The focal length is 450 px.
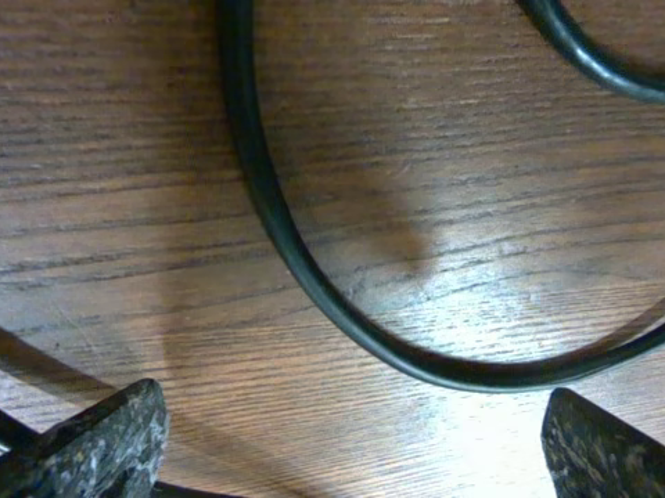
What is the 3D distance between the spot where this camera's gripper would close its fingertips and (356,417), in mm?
32

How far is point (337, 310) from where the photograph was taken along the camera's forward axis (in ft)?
0.34

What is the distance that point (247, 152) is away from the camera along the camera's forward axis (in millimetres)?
85

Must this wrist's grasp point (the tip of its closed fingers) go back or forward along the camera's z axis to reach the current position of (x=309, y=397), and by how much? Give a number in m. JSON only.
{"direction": "forward", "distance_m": 0.022}

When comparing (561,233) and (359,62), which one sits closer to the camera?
(359,62)

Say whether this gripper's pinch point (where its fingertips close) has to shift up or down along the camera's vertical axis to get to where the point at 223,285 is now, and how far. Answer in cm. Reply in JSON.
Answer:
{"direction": "up", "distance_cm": 2.6}

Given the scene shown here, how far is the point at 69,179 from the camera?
0.271 feet

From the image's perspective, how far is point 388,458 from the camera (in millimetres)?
135

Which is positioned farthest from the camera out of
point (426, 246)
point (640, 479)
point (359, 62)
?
point (426, 246)

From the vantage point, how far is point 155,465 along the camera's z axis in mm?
94

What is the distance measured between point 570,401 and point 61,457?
0.284 feet

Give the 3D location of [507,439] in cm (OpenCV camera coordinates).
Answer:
(5.8, 6.3, 14.4)

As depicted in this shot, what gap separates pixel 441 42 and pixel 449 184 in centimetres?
2.9

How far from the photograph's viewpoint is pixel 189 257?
3.68 inches

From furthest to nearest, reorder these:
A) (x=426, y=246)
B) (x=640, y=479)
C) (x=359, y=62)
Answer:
(x=426, y=246) → (x=359, y=62) → (x=640, y=479)

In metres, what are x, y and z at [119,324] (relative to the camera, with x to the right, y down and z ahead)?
(-0.044, 0.016, 0.097)

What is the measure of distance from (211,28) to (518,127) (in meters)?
0.07

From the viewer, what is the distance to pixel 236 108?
0.08 m

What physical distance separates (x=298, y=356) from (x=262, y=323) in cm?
1.4

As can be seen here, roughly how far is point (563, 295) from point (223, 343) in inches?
3.58

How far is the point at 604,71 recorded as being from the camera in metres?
0.09

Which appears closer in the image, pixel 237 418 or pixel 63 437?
pixel 63 437

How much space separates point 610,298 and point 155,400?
0.12 meters

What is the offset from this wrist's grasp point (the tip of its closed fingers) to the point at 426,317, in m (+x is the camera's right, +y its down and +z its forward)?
(0.018, -0.016, 0.019)

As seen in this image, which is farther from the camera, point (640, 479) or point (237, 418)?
point (237, 418)

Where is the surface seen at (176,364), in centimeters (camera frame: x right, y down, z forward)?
(-3.5, 2.6, 10.4)

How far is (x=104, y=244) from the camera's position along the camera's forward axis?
0.290ft
